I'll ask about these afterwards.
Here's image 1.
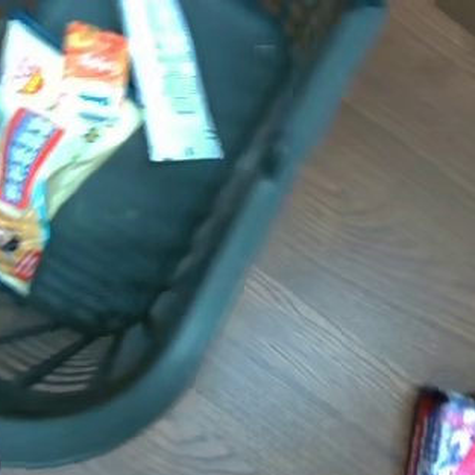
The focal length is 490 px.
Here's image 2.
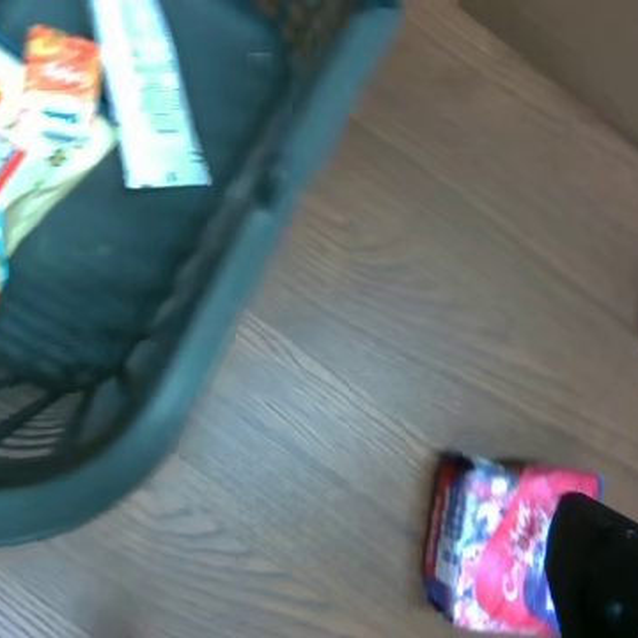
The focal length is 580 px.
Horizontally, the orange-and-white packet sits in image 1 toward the left.
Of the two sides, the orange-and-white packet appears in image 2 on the left.
